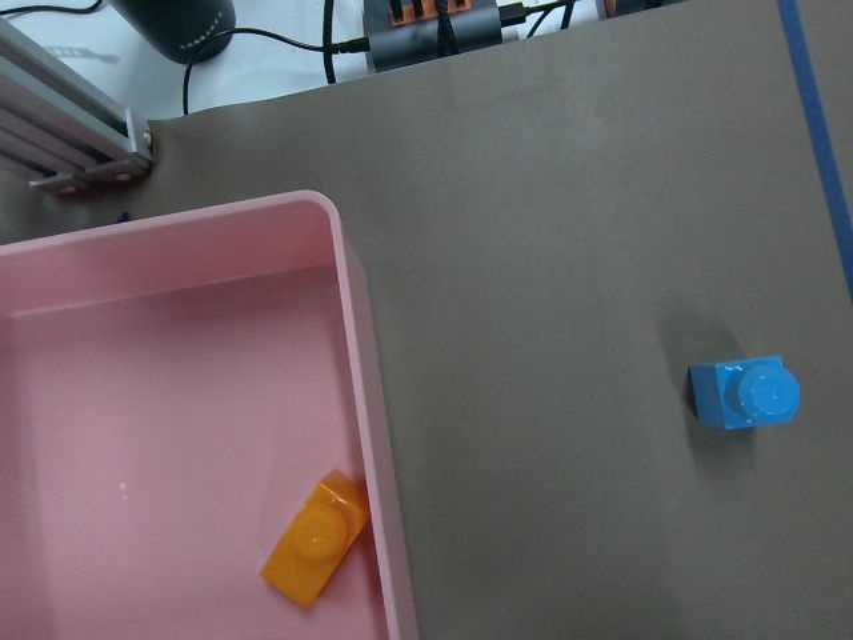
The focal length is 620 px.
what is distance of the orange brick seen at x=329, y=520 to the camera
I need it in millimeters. 283 millimeters.
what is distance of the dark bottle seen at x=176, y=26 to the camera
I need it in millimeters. 440 millimeters.
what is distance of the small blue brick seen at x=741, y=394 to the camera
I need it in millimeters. 278 millimeters.
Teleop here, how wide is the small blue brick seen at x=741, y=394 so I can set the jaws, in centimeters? 3.1 centimeters.
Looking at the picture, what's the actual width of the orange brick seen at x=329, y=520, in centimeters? 2.8 centimeters.
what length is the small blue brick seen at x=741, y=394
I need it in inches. 2.1 inches.
